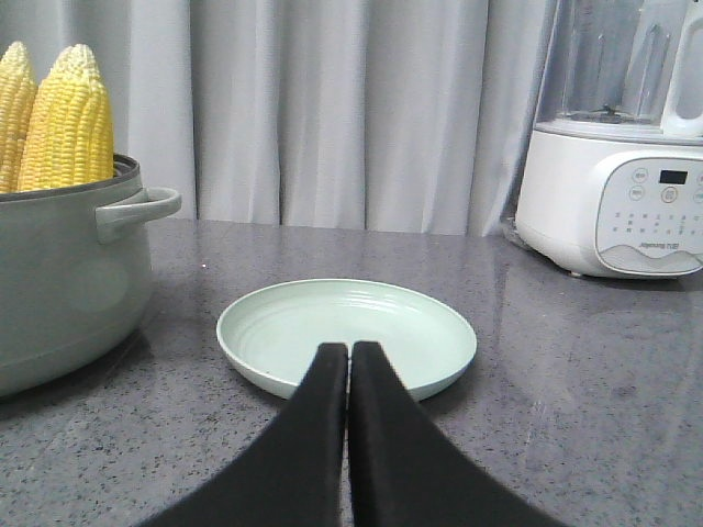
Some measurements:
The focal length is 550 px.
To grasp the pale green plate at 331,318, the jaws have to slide left.
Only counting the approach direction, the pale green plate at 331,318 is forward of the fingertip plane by 12.6 in.
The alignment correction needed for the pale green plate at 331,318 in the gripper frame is 0.6 in left and 6.2 in down.
